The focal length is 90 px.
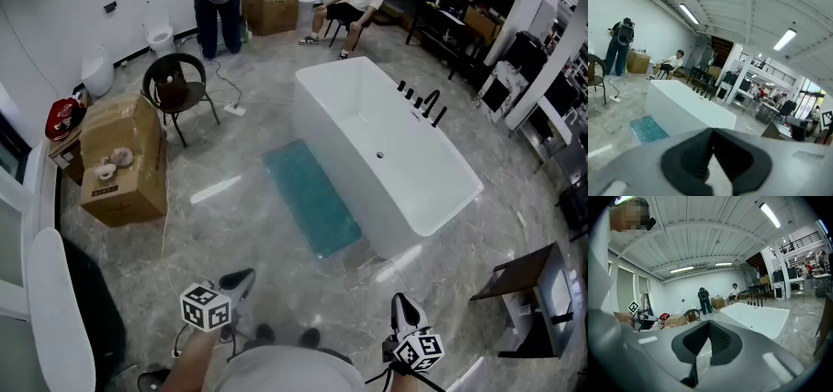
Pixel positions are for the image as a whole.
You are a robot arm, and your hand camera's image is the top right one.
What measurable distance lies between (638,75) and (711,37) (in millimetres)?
3628

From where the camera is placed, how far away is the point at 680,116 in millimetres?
1108

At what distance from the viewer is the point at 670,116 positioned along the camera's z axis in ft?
3.85

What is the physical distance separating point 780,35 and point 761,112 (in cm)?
276.5

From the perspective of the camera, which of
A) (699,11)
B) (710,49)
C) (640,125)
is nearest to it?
(640,125)

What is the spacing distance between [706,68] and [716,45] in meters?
1.55

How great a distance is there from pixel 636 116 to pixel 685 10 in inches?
118.53

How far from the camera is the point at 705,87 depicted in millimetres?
3952

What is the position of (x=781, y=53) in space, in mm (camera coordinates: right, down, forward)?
(2650, -1529, 2596)

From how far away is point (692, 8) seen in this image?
2131 mm

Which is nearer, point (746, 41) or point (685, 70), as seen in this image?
point (746, 41)

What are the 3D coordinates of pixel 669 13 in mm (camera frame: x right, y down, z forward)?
(-1587, -3170, 2379)

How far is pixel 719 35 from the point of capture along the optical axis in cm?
331.0

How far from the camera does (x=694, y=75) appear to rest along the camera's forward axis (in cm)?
394.7

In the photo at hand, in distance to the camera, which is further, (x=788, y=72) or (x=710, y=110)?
(x=788, y=72)

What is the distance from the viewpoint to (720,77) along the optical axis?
3.93 meters

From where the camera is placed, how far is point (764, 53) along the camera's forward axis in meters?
2.96
